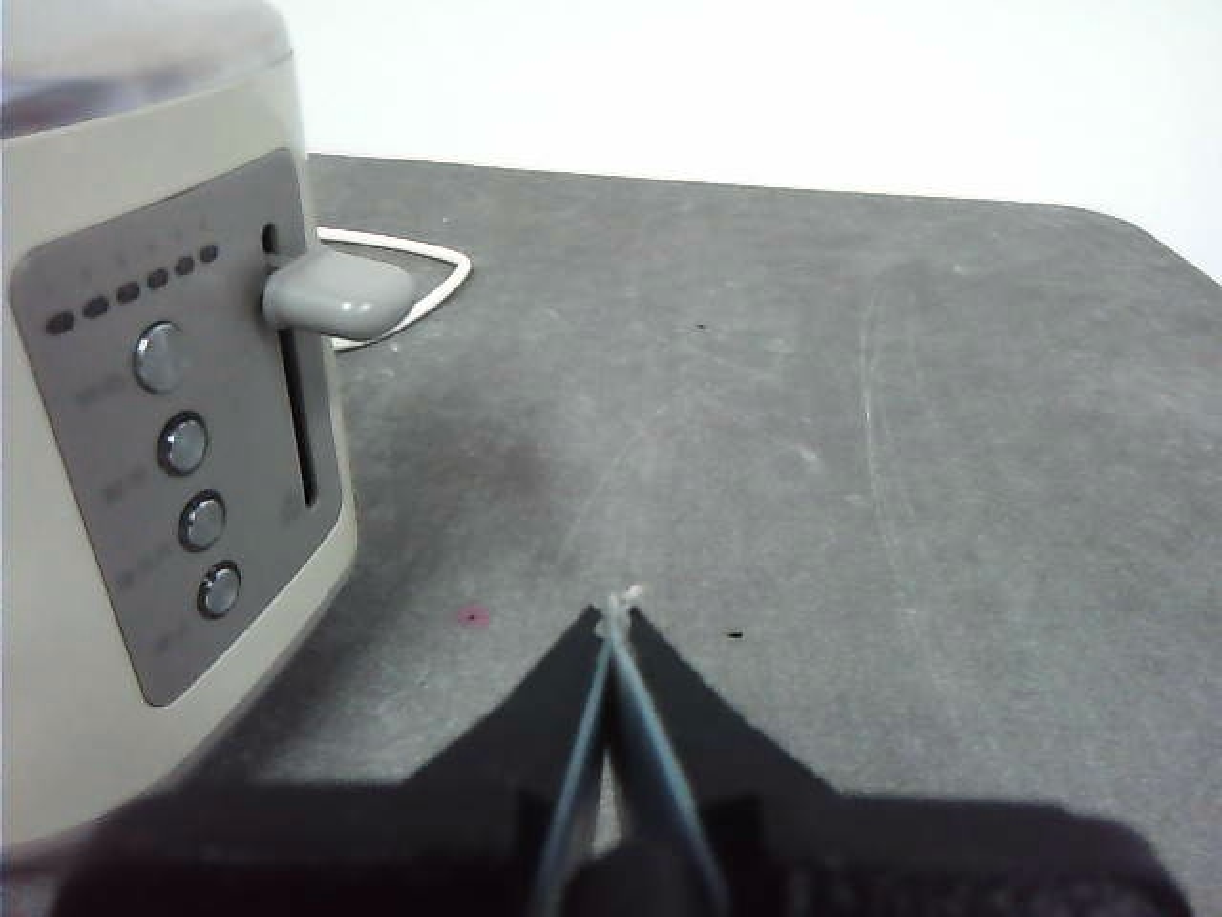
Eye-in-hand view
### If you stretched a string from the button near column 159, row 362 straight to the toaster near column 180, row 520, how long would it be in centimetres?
3.6

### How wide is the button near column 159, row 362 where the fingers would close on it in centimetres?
1.1

